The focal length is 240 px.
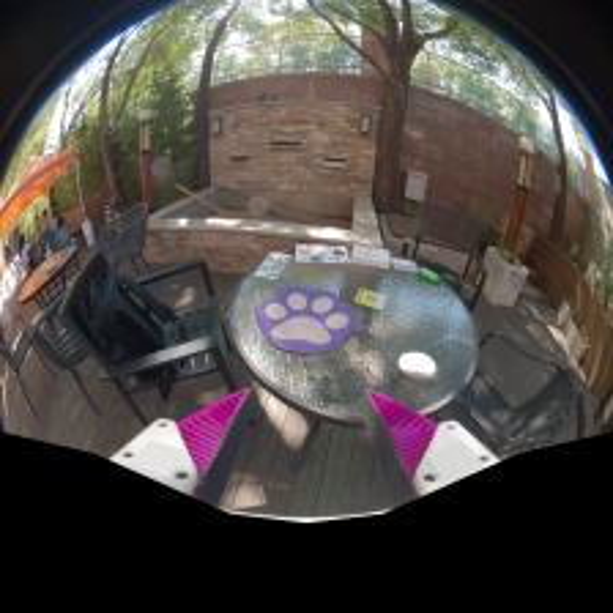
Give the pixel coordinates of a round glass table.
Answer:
[351, 384]

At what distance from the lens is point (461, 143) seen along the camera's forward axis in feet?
7.842

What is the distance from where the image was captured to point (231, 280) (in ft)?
6.877

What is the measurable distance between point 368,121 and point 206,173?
104.86 inches

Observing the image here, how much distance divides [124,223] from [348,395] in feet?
8.168

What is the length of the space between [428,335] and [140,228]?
206.5 centimetres

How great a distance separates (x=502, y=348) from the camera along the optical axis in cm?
152.6

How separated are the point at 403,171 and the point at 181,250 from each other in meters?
3.172

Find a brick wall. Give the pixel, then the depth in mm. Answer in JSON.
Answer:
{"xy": [316, 132], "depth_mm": 2707}

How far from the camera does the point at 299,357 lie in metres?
0.543

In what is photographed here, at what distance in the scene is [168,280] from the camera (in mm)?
2051

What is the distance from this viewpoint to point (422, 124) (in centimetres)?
240.6

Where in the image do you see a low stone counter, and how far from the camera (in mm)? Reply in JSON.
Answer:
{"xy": [261, 236], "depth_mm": 1873}

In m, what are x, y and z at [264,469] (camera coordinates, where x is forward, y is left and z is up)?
(0.906, 0.199, -0.759)

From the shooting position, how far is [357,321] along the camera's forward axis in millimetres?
644

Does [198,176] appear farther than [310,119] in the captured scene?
Yes

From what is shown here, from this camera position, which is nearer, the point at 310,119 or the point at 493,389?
the point at 493,389

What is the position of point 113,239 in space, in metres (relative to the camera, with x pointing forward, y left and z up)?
(1.695, 1.908, 0.654)

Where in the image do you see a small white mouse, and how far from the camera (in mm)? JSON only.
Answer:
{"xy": [417, 362], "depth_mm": 510}

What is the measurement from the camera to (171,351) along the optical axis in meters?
0.629

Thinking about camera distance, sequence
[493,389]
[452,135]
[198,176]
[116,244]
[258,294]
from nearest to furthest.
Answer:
[258,294]
[493,389]
[116,244]
[452,135]
[198,176]
